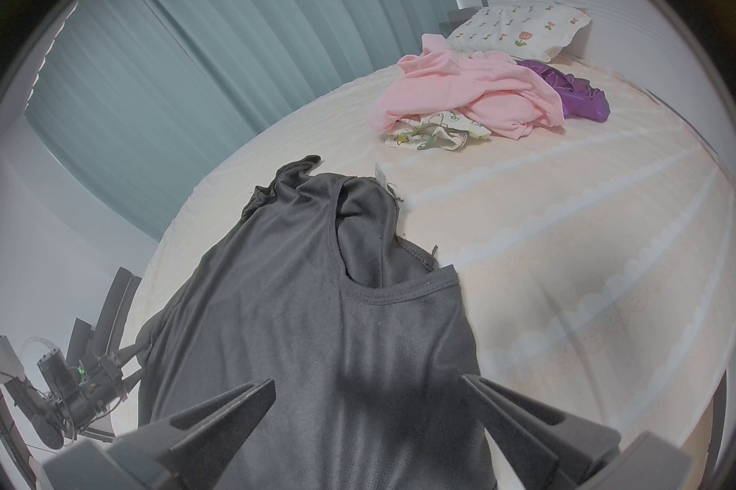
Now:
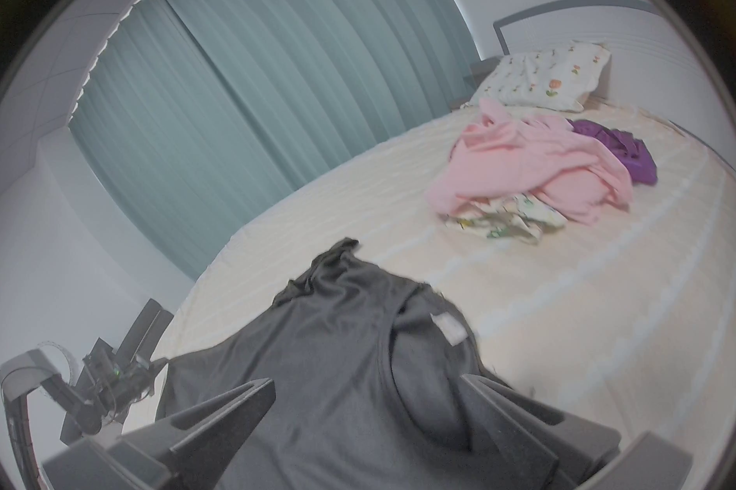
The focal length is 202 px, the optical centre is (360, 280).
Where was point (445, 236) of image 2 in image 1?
[382, 151]
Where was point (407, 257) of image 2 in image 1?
[348, 170]
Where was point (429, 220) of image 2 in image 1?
[371, 141]
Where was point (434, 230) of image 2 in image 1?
[373, 147]
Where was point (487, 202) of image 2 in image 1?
[418, 119]
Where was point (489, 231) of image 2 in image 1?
[419, 144]
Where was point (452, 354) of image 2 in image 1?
[370, 224]
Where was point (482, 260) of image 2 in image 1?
[409, 164]
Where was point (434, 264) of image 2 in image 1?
[369, 171]
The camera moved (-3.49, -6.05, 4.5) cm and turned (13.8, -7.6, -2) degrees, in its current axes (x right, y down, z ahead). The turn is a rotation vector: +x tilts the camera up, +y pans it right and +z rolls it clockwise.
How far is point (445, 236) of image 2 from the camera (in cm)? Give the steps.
Same point in image 1: (382, 151)
Lens distortion: too large to triangulate
Estimated depth ~ 24.3 cm
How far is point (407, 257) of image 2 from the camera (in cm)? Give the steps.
Same point in image 1: (348, 170)
Lens distortion: too large to triangulate
Estimated depth ~ 25.2 cm
